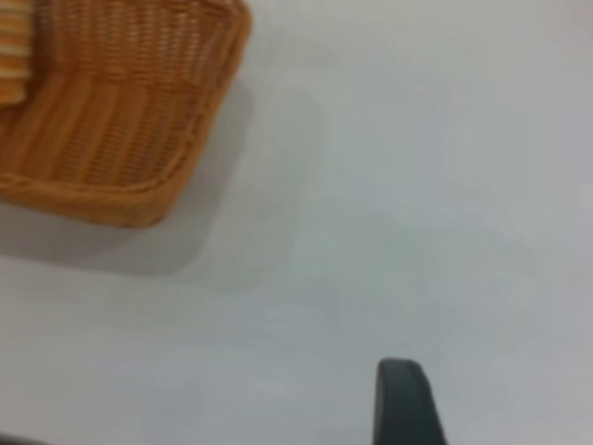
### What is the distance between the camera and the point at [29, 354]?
About 16.6 in

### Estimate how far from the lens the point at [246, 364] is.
About 16.9 in

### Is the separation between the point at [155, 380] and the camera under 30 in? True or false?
True

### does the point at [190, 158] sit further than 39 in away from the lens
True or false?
False

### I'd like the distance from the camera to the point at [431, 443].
About 3.7 in

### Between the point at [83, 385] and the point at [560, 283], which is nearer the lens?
The point at [83, 385]

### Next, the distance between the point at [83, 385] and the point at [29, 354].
About 1.7 in

